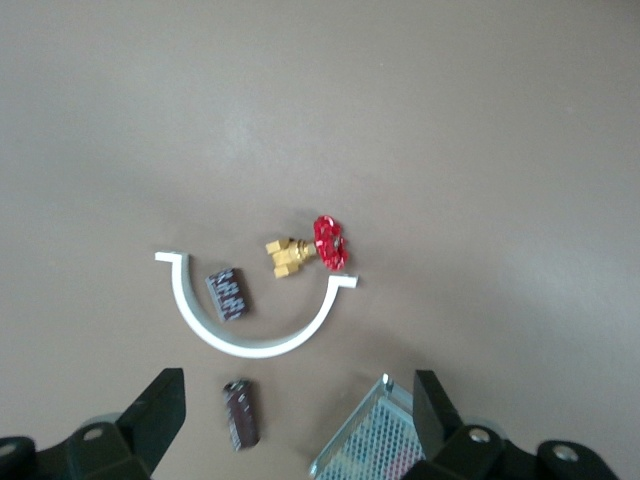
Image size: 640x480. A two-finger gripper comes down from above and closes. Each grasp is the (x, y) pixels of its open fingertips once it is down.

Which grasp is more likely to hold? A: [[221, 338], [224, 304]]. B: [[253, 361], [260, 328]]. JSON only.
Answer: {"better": "B", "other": "finger_hits_object"}

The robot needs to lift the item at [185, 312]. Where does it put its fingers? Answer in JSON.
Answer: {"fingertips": [[248, 360], [251, 331]]}

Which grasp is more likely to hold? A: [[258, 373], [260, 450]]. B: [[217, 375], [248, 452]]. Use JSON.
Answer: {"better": "B", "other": "slips"}

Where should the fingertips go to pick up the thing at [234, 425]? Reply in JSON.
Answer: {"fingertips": [[224, 414], [264, 408]]}

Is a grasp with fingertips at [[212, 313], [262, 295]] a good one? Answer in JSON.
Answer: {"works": true}

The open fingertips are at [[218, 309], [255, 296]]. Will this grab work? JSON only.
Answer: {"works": true}

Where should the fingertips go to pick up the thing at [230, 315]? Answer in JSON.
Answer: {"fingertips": [[212, 252], [253, 329]]}

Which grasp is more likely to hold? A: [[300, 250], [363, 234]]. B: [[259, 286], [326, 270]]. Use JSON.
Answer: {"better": "A", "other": "finger_hits_object"}

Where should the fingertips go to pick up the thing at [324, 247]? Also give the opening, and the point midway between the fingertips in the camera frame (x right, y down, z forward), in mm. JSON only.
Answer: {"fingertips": [[310, 248], [353, 234]], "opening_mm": 43, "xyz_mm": [8, -2, 369]}

